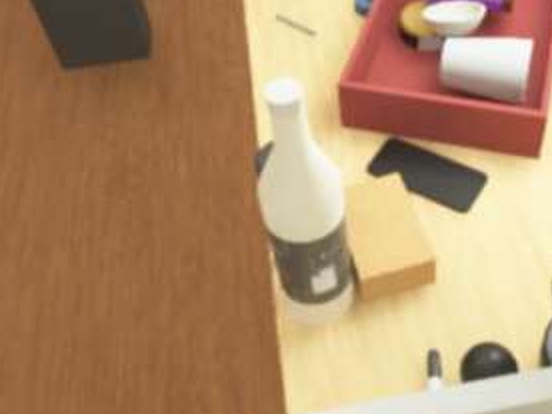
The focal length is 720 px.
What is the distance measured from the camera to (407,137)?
92.0 cm

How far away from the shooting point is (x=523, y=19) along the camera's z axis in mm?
1036

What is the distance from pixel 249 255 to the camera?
1887 mm

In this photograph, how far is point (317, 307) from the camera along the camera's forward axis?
0.746 metres

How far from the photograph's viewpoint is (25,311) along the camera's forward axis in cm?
188.1

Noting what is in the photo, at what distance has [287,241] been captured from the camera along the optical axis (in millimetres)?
663

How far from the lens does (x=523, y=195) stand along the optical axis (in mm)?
839

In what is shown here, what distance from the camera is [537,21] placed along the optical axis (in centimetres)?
102.9

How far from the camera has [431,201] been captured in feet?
2.791
